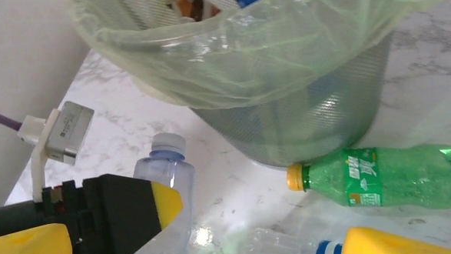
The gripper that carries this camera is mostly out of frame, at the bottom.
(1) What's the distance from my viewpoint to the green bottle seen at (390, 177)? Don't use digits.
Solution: Twenty-eight centimetres.
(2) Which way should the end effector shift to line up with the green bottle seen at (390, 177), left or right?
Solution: Right.
